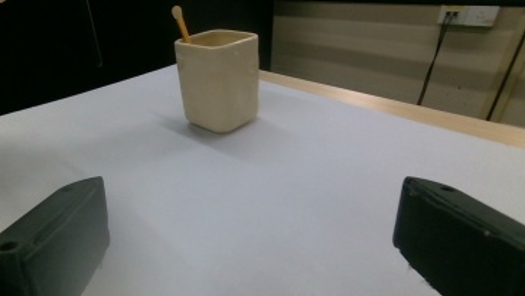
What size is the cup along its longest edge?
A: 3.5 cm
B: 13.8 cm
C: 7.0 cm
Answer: B: 13.8 cm
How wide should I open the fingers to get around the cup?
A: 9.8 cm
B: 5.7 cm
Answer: A: 9.8 cm
